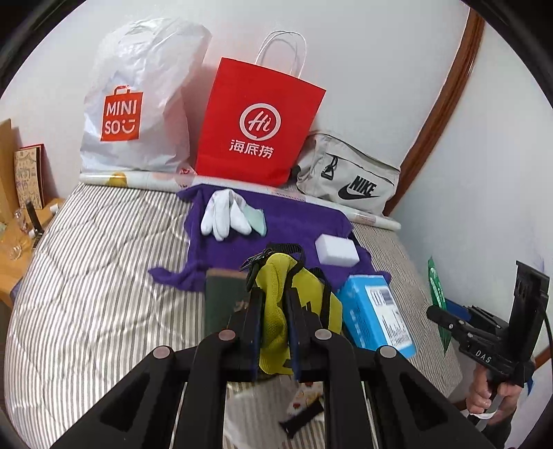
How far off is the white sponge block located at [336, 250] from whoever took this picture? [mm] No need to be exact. 380 millimeters
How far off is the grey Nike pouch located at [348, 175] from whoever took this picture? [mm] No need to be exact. 504 millimeters
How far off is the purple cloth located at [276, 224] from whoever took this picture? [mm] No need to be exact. 423 millimeters
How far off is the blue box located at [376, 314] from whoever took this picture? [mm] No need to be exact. 271 millimeters
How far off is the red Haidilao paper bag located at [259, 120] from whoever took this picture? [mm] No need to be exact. 386 millimeters
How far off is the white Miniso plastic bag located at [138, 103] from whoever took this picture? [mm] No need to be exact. 249 millimeters
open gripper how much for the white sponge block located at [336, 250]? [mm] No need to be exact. 56 millimeters
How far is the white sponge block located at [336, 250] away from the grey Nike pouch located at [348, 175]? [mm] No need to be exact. 234 millimeters
